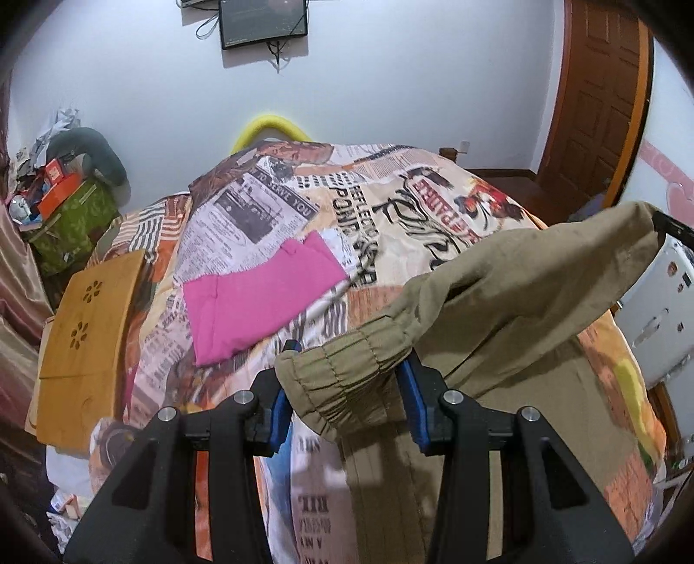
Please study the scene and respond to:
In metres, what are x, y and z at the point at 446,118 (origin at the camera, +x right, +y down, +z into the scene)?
(0.622, -1.023, 1.386)

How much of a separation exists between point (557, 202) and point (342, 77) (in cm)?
185.4

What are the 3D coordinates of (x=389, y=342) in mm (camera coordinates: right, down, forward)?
(16, 24, 98)

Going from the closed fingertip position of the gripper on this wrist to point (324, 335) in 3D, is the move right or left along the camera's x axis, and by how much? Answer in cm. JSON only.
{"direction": "left", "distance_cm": 2.9}

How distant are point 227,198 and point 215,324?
1.041 ft

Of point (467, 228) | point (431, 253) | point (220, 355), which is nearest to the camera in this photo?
point (220, 355)

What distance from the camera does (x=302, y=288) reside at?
362 millimetres

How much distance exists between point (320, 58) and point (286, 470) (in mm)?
1489

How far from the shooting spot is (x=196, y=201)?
0.557 m

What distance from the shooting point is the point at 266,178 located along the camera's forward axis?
1.783 feet

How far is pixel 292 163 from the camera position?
57.5 cm

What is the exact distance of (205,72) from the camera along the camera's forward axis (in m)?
0.841

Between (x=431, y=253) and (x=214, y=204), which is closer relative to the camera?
(x=431, y=253)

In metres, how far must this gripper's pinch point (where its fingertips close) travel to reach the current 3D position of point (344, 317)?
0.196

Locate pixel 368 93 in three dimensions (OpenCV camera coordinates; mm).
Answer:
(109, -1000, 1179)

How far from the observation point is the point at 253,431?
0.066 metres

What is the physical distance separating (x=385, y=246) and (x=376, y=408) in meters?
0.295

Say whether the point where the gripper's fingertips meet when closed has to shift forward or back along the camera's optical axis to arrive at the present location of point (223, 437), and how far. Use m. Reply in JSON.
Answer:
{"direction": "back", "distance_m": 0.073}

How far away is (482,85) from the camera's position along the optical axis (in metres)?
1.230

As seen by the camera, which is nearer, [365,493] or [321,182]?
[365,493]

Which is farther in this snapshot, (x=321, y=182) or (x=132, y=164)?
(x=132, y=164)

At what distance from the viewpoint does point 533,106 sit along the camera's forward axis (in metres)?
1.377

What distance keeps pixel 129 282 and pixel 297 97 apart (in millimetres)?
1153

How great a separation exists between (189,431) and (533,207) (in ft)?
6.903

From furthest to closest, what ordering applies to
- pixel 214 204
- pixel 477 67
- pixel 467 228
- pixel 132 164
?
pixel 477 67 → pixel 132 164 → pixel 214 204 → pixel 467 228

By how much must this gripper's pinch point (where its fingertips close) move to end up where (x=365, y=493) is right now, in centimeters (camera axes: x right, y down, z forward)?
(1.2, 10.9, 0.5)

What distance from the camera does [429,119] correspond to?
137.7cm
